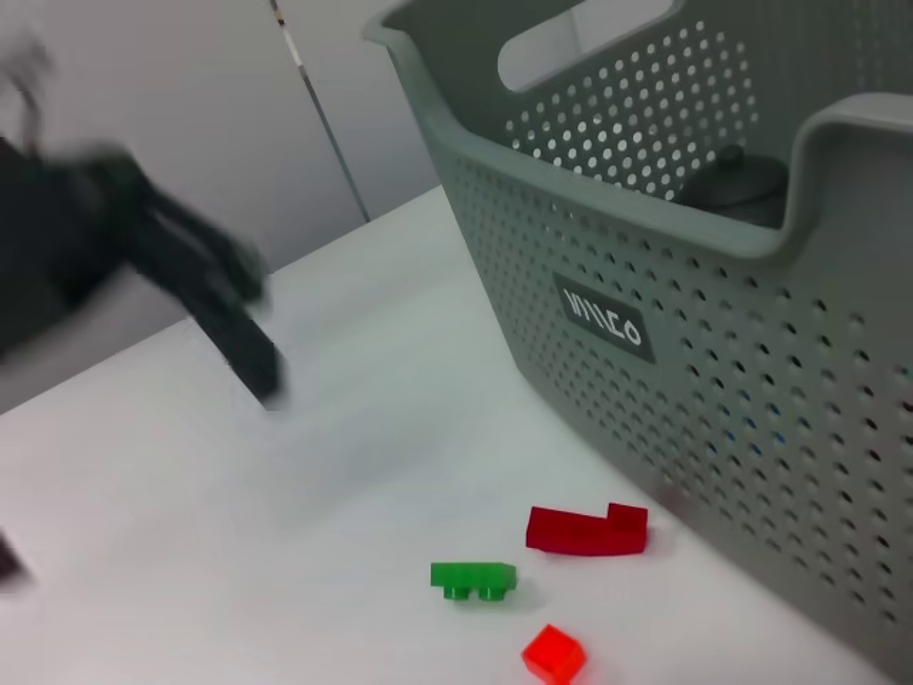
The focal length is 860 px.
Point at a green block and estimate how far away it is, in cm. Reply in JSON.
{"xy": [492, 578], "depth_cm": 33.9}
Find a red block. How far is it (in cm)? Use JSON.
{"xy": [552, 657], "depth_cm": 30.3}
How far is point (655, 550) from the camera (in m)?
0.340
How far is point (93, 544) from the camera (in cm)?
47.5
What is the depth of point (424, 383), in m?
0.492
